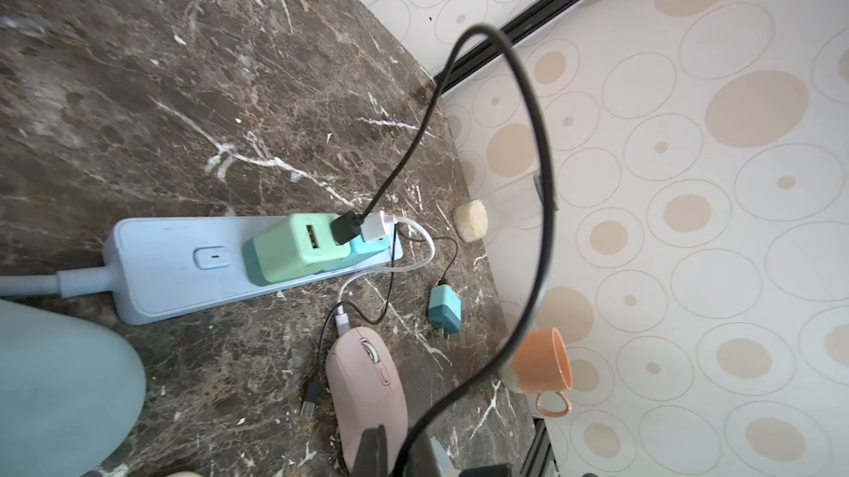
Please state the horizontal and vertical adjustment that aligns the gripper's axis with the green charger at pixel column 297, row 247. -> Left 47 millimeters / up 25 millimeters
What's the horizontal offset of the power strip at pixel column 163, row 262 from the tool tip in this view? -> Left 107 millimeters
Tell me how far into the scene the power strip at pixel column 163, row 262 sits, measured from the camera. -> 148 millimeters
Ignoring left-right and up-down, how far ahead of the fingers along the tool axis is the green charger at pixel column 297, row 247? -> 82 millimeters
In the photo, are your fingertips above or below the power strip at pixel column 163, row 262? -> Below
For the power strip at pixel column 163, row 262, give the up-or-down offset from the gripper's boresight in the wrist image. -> Up 22 millimeters
